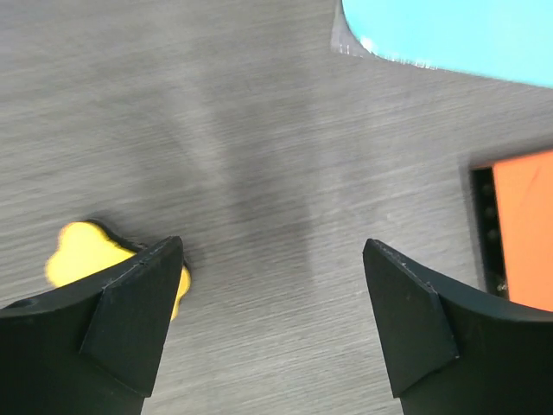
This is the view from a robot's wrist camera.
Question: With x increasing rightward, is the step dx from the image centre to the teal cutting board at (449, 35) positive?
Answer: yes

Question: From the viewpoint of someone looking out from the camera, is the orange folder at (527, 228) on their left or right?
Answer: right

